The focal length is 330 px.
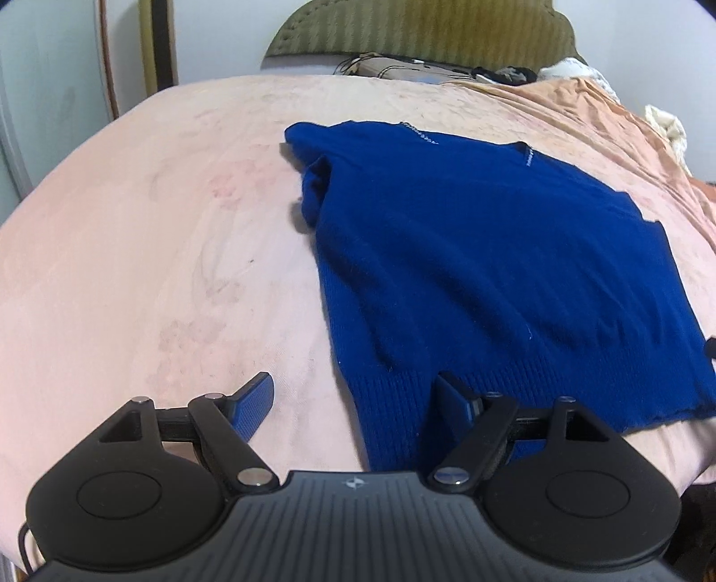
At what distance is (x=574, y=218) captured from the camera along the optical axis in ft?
0.839

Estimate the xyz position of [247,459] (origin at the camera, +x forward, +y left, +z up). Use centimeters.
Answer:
(6.5, 2.3, -3.6)

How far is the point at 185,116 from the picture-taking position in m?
0.426

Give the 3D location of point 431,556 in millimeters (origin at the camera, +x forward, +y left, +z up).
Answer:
(39, -12, -41)

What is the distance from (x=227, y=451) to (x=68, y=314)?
186 millimetres

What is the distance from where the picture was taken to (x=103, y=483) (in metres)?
0.045

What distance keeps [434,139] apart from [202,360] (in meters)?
0.362

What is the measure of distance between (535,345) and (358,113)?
41.8cm

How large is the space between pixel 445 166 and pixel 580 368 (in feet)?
0.737

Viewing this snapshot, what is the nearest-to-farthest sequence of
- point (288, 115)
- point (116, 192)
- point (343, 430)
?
1. point (343, 430)
2. point (116, 192)
3. point (288, 115)

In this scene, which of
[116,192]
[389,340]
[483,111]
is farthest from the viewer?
[483,111]

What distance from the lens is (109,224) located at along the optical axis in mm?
227

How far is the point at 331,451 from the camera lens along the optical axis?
13.2 cm

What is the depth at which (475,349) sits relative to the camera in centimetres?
16.4

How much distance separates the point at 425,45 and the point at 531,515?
1750 millimetres

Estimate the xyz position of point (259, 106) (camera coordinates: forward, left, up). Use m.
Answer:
(0.454, 0.147, 0.294)

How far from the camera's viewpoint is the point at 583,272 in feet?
0.704

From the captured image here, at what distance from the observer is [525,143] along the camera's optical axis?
16.15 inches

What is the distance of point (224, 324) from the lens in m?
0.172

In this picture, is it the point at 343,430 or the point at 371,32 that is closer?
the point at 343,430

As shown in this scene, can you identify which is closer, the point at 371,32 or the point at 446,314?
the point at 446,314

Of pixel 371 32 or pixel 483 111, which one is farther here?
pixel 371 32

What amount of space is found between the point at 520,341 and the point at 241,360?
0.478 feet
